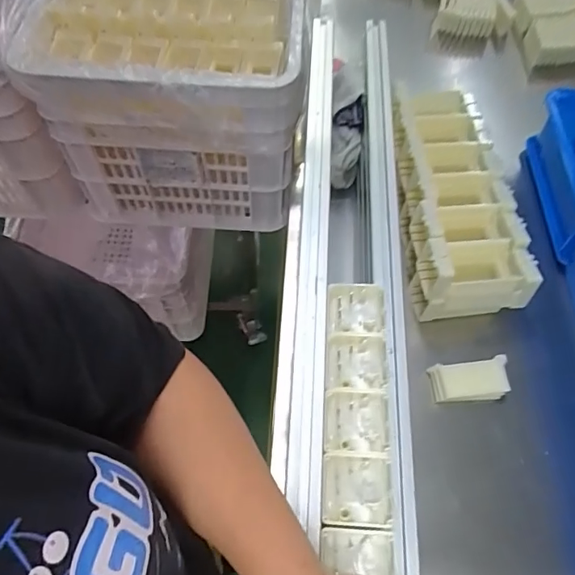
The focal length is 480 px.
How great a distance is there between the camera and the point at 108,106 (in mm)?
614

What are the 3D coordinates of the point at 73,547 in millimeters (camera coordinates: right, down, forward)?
(-91, 110, 204)

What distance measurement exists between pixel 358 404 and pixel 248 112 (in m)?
0.41

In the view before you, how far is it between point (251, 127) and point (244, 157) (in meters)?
0.06

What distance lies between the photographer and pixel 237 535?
30.6cm

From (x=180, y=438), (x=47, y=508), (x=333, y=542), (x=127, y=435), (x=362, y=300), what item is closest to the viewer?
(x=47, y=508)

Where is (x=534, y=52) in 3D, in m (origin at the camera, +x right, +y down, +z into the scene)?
(0.429, -0.408, 0.836)

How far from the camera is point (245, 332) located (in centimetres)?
139.6

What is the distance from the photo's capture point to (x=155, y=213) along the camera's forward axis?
2.786ft

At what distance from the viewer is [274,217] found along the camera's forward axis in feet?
2.73

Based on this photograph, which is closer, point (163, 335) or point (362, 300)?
point (163, 335)

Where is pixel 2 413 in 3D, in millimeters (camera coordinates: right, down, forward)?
(-118, 52, 199)

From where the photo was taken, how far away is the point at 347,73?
2.037ft

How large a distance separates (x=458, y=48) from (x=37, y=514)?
3.177 feet

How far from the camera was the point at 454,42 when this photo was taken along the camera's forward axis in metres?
0.88

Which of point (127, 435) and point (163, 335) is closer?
point (127, 435)

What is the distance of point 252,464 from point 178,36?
0.58m

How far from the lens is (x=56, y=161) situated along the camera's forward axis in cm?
73.0

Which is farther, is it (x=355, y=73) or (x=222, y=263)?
(x=222, y=263)

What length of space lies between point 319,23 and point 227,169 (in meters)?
0.24

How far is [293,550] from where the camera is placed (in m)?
0.30

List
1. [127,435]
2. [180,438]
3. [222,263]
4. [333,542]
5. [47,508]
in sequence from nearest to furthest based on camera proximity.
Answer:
[47,508]
[127,435]
[180,438]
[333,542]
[222,263]

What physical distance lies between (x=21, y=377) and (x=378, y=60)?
575 mm
